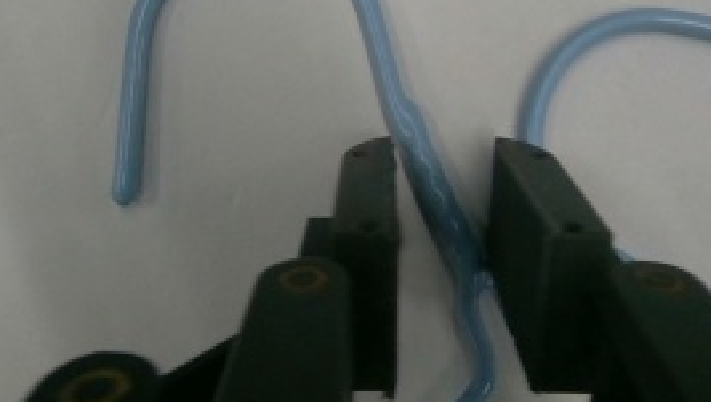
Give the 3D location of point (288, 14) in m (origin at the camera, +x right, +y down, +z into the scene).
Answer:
(-0.013, -0.036, 0.111)

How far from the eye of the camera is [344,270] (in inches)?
2.50

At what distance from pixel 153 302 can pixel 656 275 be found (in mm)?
90

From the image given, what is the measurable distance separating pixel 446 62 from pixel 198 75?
0.157ft

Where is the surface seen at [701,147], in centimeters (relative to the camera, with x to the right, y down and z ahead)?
(6.6, -1.0, 10.6)

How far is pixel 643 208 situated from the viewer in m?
0.107

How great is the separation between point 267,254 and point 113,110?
0.135ft

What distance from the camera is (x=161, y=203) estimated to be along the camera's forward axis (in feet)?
0.375

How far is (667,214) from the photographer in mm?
107

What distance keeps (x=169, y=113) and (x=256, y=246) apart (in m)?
0.031

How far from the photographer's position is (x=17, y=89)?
116 millimetres

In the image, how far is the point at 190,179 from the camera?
11.4 centimetres

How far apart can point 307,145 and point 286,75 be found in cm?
1.4

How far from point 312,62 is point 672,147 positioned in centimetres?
7.1

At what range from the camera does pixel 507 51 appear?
10.8 cm

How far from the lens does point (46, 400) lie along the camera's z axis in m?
0.048

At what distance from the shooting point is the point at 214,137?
0.371 feet

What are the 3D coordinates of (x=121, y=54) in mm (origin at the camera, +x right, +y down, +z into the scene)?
(-46, -29, 114)
